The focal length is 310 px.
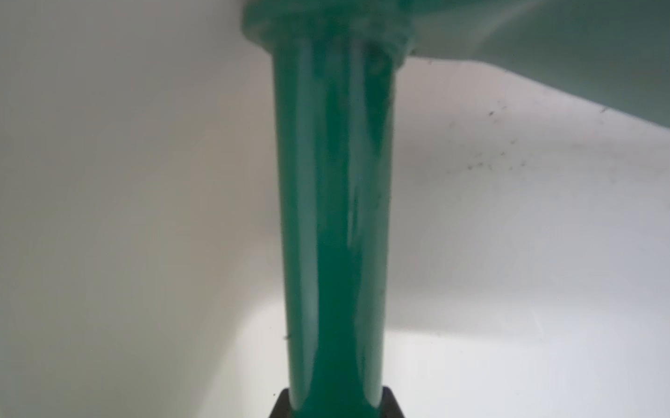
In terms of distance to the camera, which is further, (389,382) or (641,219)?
(389,382)

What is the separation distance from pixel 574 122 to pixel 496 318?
0.06 meters

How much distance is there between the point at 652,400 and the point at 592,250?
0.172 feet

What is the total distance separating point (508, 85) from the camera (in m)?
0.09

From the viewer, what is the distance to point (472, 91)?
87 millimetres

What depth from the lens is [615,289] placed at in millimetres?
94

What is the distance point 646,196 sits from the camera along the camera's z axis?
0.09 metres

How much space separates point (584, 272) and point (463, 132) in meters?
0.05

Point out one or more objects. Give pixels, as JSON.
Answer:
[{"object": "shaft", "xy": [336, 234]}]

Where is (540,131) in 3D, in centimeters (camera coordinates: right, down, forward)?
(5.5, -1.9, 8.7)

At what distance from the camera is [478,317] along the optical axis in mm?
104

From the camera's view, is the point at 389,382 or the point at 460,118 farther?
the point at 389,382

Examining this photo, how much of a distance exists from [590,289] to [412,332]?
0.05 metres

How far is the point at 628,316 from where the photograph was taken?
0.312 feet

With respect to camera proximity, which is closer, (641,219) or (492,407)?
(641,219)

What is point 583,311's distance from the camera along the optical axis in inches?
3.82

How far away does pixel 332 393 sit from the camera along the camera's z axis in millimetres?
59

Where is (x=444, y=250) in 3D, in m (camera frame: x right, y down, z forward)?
(0.034, 0.012, 0.100)
